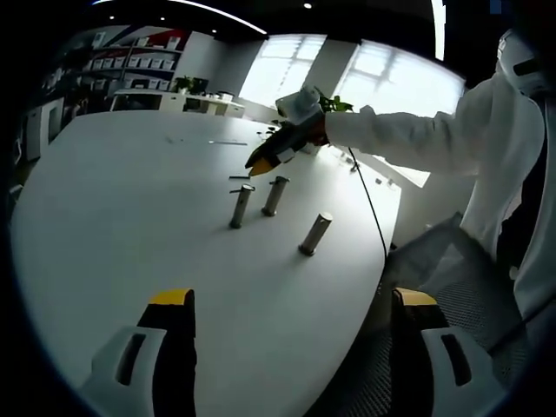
what is distance between the spot at (x=342, y=135) and the white sleeve at (x=408, y=139)
Answer in centimetres. ~12.7cm
Is it the case that the spot at (x=357, y=87) is closer to the camera than the white sleeve at (x=408, y=139)? no
Checking: how far is the spot at (x=198, y=199) from my camera right now? Answer in centimetres. The depth is 26.6cm.
Which of these two is further from the camera: the spot at (x=206, y=321), the spot at (x=326, y=205)? The spot at (x=326, y=205) is farther.
I'd like the distance from the camera to the spot at (x=233, y=118). Answer in centimetres. 109.0cm, roughly.
Would the spot at (x=195, y=305) be farther from the viewpoint than the spot at (x=342, y=135)? no
